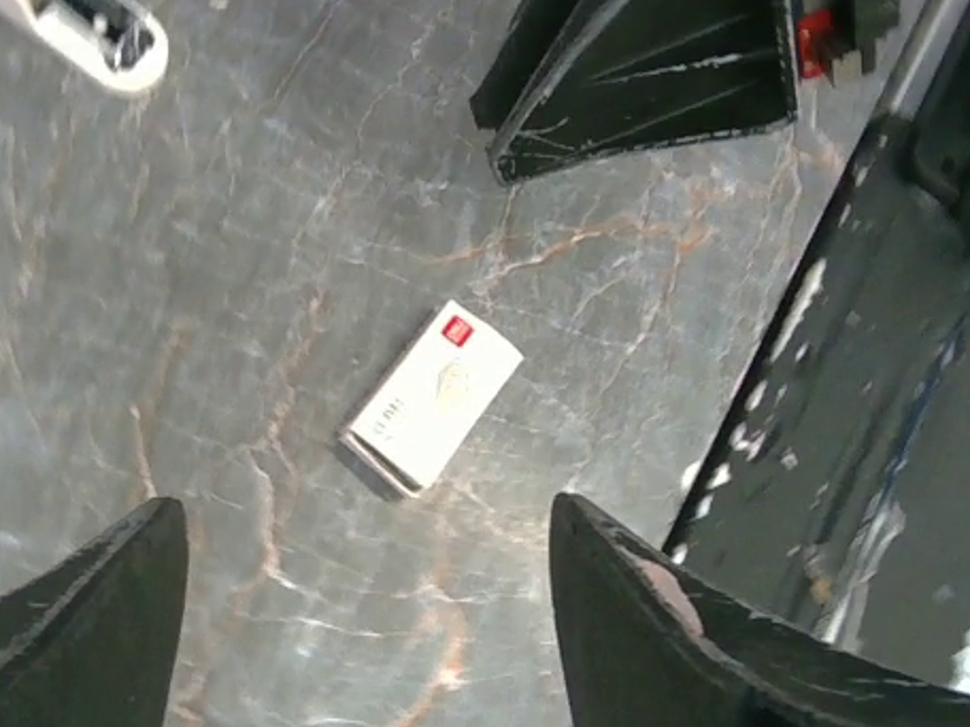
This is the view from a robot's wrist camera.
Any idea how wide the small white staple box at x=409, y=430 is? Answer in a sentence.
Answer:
The small white staple box at x=409, y=430 measures 2.9cm across.
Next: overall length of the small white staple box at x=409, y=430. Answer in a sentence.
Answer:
Judging from the image, the small white staple box at x=409, y=430 is about 5.8cm long.
